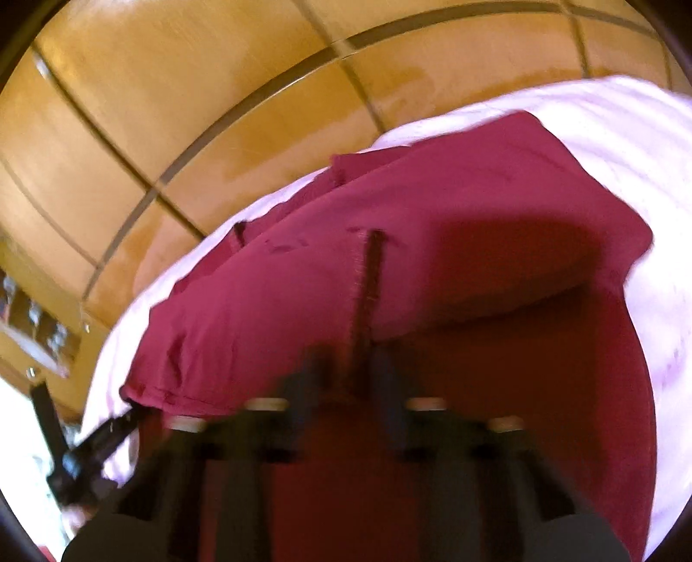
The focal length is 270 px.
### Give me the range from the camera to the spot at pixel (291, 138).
33.2 cm.

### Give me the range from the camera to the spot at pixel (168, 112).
26.4 cm.

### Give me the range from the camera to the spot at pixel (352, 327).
12.8 cm.

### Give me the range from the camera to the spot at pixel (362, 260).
14.1 cm.

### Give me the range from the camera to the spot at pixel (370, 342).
13.1 cm.

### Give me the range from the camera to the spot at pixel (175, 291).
31.2 cm.

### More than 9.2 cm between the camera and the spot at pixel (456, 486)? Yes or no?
No.

